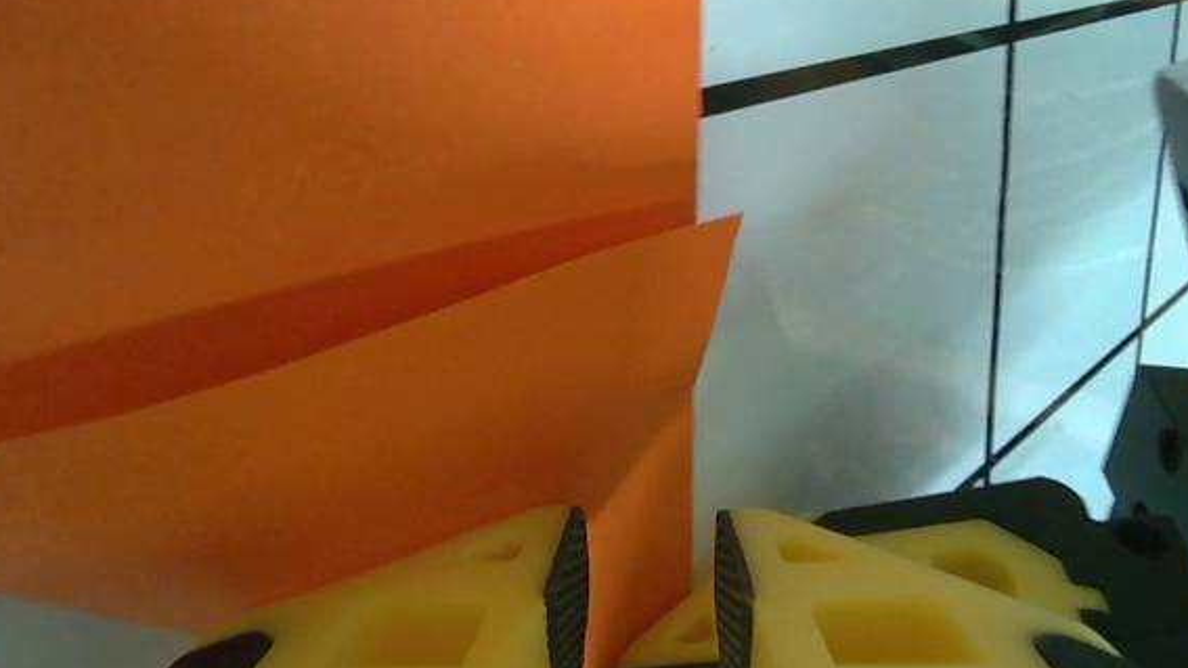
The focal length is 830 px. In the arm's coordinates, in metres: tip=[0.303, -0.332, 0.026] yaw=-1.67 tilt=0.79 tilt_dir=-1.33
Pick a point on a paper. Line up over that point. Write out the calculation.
Paper: pixel (330, 9)
Spot straight below the gripper: (588, 507)
Error right in the image ≈ -0.026 m
Error up in the image ≈ 0.058 m
Image right, in the arm's axes = (cos(yaw), sin(yaw)) = (cos(-1.67), sin(-1.67)) = (-0.099, -0.995)
Image up, in the arm's axes = (-sin(yaw), cos(yaw)) = (0.995, -0.099)
Move = error right * image right + error up * image up = -0.026 * (-0.099, -0.995) + 0.058 * (0.995, -0.099) = (0.060, 0.020) m
Goal = tip + move = (0.303, -0.332) + (0.060, 0.020) = (0.363, -0.312) m
Distance to move = sqrt(0.060^2 + 0.020^2) = 0.063 m
Lined up before moving (within 0.02 m)? 0.063 >= 0.02, so no
